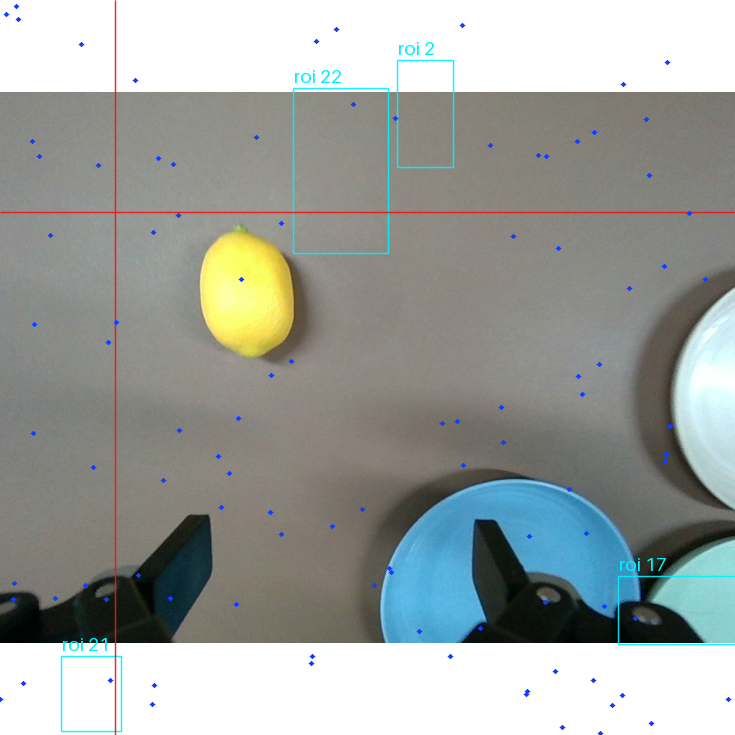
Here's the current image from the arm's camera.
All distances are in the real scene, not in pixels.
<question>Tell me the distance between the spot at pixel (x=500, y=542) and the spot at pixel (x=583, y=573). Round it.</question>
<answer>28 cm</answer>
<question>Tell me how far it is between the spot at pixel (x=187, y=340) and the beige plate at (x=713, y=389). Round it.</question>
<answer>41 cm</answer>
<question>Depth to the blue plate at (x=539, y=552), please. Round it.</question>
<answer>35 cm</answer>
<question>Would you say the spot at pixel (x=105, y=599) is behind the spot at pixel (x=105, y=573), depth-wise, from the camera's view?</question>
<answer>no</answer>
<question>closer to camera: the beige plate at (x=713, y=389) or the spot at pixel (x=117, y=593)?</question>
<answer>the spot at pixel (x=117, y=593)</answer>
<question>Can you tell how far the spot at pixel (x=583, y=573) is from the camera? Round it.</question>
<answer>35 cm</answer>
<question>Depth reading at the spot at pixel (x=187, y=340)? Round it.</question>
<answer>34 cm</answer>
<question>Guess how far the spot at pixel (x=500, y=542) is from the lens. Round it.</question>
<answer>13 cm</answer>
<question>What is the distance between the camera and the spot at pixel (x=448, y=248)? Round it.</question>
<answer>34 cm</answer>
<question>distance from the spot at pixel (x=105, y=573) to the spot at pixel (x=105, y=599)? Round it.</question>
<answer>31 cm</answer>
